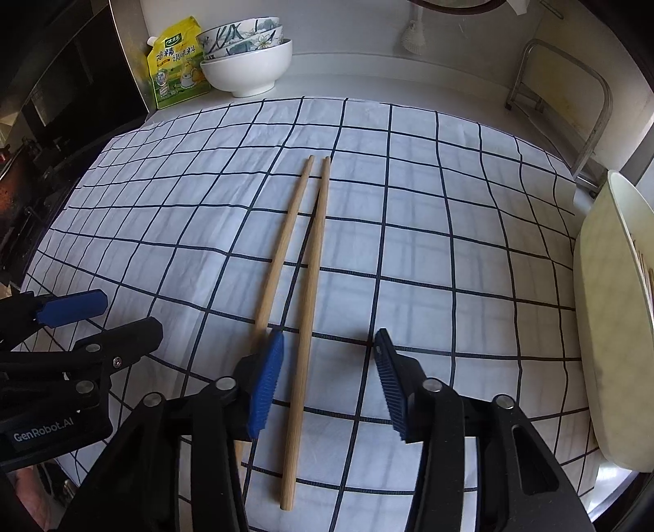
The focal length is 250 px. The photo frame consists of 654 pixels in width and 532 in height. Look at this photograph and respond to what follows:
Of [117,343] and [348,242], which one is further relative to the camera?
[348,242]

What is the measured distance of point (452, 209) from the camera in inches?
6.43

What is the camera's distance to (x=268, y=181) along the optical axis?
0.595 ft

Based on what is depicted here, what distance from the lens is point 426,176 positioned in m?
0.18

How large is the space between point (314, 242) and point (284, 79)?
34.9cm

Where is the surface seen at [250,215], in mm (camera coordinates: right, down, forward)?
(-54, -44, 165)

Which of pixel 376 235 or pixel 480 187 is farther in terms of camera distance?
pixel 480 187

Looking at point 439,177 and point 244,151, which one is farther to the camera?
point 244,151

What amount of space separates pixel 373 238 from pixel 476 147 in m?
0.16

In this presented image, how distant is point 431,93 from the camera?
27.9 cm

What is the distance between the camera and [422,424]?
0.06 metres

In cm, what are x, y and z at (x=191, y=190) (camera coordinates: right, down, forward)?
(-11.7, -7.5, 18.3)

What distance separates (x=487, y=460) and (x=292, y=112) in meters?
0.29

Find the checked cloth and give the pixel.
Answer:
(450, 246)

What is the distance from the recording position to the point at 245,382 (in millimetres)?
77

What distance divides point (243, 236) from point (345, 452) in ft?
0.46

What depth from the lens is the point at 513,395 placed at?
103mm

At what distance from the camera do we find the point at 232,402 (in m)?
0.07
